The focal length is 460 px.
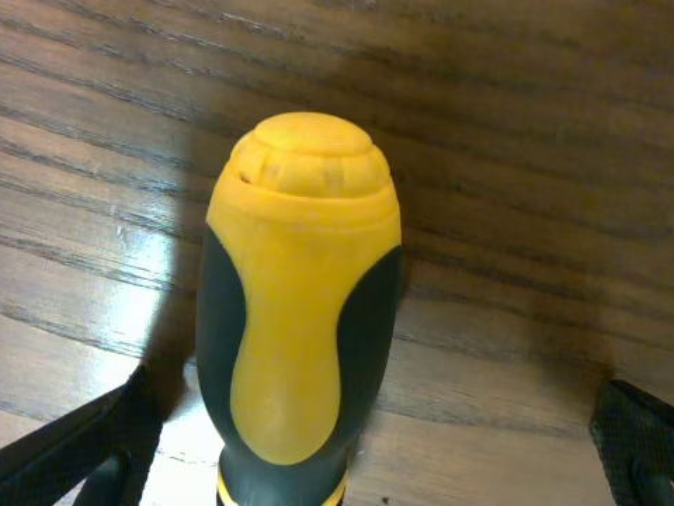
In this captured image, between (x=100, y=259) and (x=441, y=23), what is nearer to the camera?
(x=441, y=23)

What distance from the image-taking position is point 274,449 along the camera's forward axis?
0.235 feet

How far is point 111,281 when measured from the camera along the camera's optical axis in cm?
9.2

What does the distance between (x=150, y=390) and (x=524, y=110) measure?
3.56 inches

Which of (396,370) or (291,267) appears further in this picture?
(396,370)

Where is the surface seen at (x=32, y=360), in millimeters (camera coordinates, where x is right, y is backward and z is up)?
(-64, -100, -23)

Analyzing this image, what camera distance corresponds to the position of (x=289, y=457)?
0.072 meters

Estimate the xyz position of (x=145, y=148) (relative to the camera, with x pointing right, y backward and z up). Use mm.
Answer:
(-33, -82, 18)

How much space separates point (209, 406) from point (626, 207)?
0.079 metres

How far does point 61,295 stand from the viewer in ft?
0.309

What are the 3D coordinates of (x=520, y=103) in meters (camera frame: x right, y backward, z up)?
(0.030, -0.072, 0.025)

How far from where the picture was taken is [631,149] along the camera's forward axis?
0.073m

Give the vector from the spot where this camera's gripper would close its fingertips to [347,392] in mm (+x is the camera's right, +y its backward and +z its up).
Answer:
(-6, 24, 13)

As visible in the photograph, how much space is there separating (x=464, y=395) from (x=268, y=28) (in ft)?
0.257

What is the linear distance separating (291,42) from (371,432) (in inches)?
3.11

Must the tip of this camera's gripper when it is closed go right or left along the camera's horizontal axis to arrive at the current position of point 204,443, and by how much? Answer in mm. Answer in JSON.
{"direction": "left", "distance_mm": 37}

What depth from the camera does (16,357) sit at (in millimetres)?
101

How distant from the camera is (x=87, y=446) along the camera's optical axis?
7.7cm

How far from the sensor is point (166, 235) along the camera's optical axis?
87mm

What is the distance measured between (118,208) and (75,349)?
3.4 centimetres

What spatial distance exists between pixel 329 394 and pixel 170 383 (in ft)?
0.150

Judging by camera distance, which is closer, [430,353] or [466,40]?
[466,40]

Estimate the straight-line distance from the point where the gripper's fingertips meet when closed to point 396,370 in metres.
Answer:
0.012

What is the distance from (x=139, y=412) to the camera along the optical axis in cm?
9.3
